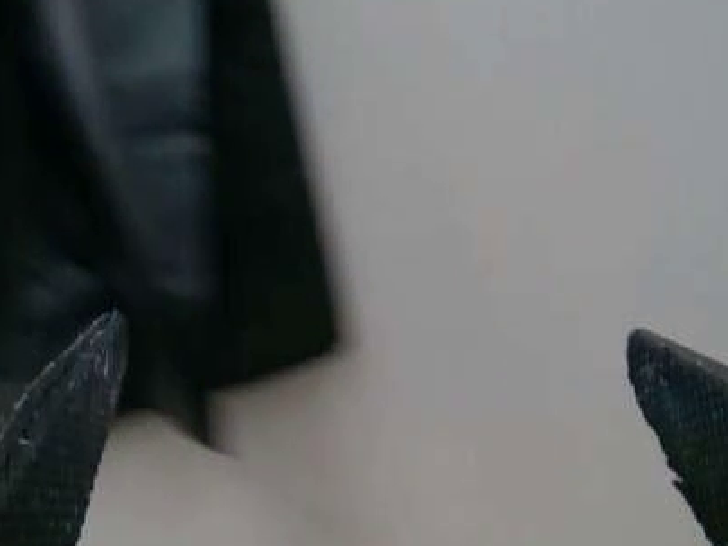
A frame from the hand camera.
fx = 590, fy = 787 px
<question>Quick one: depth of pixel <389, 119>?</question>
<answer>About 17.8 in.</answer>
<question>So is pixel <383, 408> further from the camera than 30 in, would you say? Answer yes or no.</question>
<answer>No.</answer>
<question>Which has the larger depth value, pixel <182, 430> or pixel <209, 153>?</question>
<answer>Pixel <182, 430> is the more distant one.</answer>
<question>What's the range from the camera to pixel <317, 257>?</question>
<answer>About 17.7 in from the camera.</answer>
<question>Give the 3D distance separating pixel <477, 38> and pixel <317, 257>.</question>
<answer>I get 6.5 in.</answer>
<question>Pixel <410, 306> — depth?</question>
<answer>Roughly 19.0 in from the viewpoint.</answer>
<question>Please report the distance between the lens and pixel <477, 38>.</question>
<answer>That's 17.2 in.</answer>
